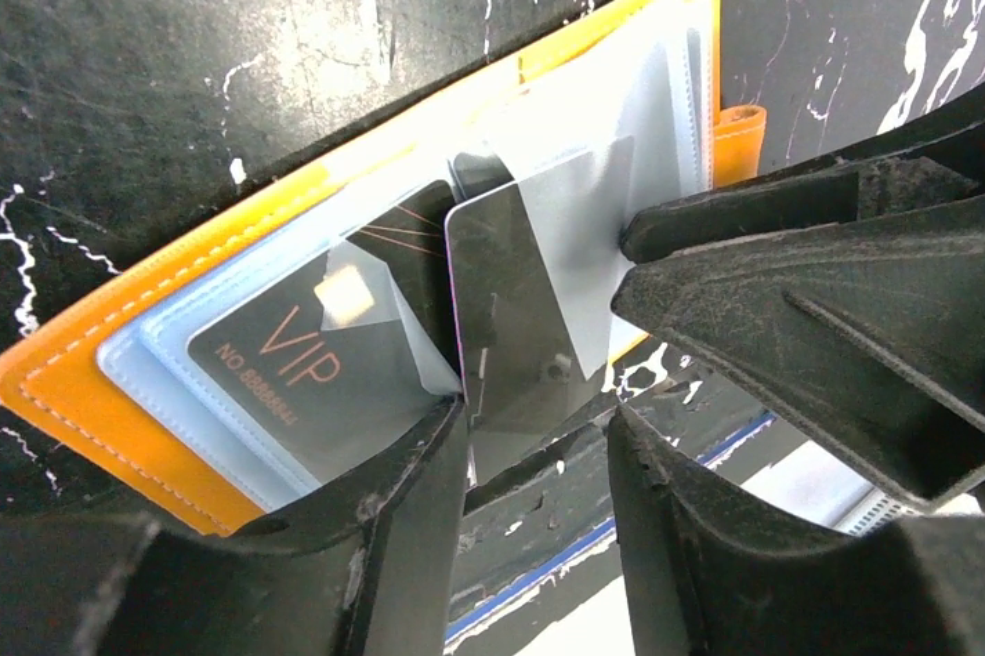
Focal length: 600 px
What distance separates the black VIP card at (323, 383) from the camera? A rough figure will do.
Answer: 12 centimeters
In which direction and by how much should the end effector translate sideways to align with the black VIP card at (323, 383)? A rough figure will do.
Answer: 4 centimeters to the left
